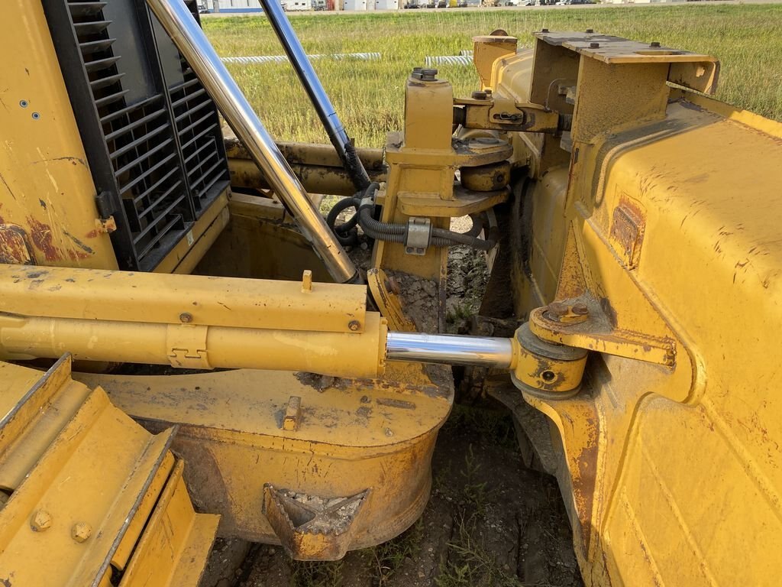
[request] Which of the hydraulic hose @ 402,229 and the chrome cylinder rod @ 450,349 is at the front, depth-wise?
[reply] the chrome cylinder rod
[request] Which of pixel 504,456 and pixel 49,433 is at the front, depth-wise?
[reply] pixel 49,433
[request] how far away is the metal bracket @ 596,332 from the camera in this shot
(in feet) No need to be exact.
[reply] roughly 6 ft
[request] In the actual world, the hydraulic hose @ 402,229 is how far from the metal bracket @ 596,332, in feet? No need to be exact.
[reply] roughly 3 ft
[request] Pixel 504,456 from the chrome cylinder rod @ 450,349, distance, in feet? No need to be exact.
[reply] roughly 3 ft
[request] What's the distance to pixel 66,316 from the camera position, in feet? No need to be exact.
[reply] roughly 7 ft
